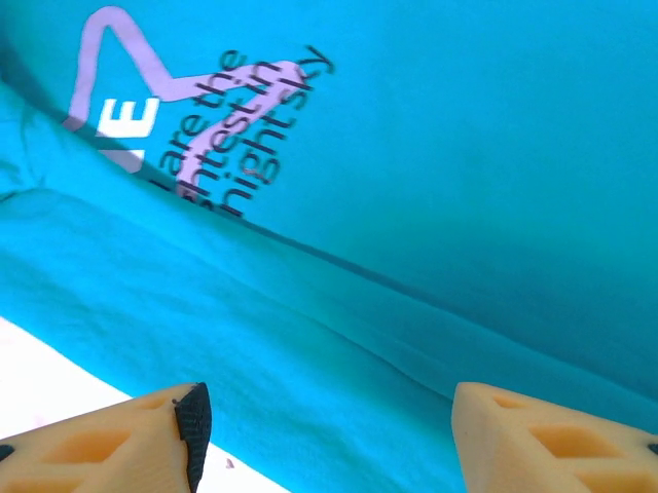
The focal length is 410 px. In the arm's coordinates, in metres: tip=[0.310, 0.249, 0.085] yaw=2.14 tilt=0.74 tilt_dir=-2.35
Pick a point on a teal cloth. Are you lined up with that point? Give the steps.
Teal cloth: pixel (339, 340)
Going straight down, the gripper lands at: (364, 385)
Gap right in the image ~ -0.010 m
Gap up in the image ~ 0.018 m
Image right, in the arm's axes = (cos(yaw), sin(yaw)) = (cos(2.14), sin(2.14)) = (-0.539, 0.842)
Image up, in the arm's axes = (-sin(yaw), cos(yaw)) = (-0.842, -0.539)
Move = gap right * image right + gap up * image up = -0.010 * (-0.539, 0.842) + 0.018 * (-0.842, -0.539) = (-0.010, -0.018) m
Target = tip + move = (0.310, 0.249) + (-0.010, -0.018) = (0.300, 0.231) m
Distance to move = sqrt((-0.010)**2 + (-0.018)**2) = 0.021 m
Lined up (within 0.02 m)? 0.021 >= 0.02, so no
